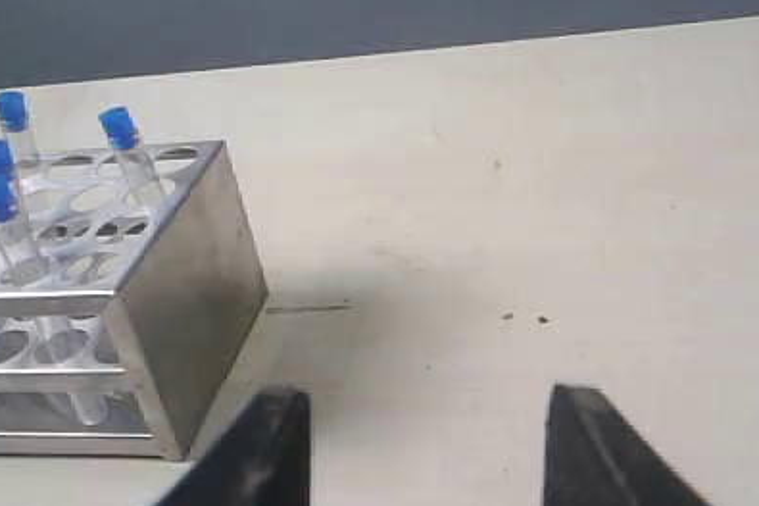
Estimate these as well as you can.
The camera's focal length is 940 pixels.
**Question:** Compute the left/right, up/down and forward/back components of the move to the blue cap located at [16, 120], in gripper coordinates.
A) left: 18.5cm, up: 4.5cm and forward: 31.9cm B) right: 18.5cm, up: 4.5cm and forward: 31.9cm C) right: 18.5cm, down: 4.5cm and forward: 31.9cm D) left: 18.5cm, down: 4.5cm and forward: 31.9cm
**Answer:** D)

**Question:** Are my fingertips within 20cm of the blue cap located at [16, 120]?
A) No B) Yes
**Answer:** A)

